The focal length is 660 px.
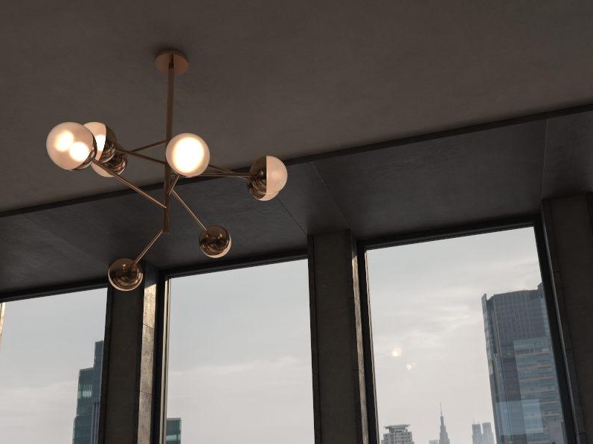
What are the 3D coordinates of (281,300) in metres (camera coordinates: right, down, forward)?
(-0.13, 0.70, 5.78)

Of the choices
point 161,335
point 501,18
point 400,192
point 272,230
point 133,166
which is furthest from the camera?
point 161,335

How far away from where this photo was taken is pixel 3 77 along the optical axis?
3732 mm

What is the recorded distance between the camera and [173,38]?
11.4 ft

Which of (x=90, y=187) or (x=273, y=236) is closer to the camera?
(x=90, y=187)

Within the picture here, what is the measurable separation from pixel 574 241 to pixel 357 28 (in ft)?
8.51

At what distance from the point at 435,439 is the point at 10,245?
12.7 ft

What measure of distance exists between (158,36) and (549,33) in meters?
2.00

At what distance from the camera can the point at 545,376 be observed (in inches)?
191

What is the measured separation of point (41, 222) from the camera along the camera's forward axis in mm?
5260

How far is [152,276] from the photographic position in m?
6.10

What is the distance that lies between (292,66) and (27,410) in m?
4.38

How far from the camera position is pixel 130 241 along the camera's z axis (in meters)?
5.64

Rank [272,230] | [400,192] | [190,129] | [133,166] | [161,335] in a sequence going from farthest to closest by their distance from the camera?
[161,335], [272,230], [400,192], [133,166], [190,129]

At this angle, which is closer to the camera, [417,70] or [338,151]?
[417,70]

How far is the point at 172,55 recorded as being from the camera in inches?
139

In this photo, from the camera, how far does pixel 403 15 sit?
11.0 feet

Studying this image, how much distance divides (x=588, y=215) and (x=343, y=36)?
263 cm

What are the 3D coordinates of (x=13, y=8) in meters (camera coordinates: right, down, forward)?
(-1.32, -0.99, 3.27)

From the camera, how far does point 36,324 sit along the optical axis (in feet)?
21.3

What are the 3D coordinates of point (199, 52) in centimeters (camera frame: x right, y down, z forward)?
(-50, -87, 357)

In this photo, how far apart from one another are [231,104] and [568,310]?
2.84 metres

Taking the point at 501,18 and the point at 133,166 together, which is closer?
the point at 501,18
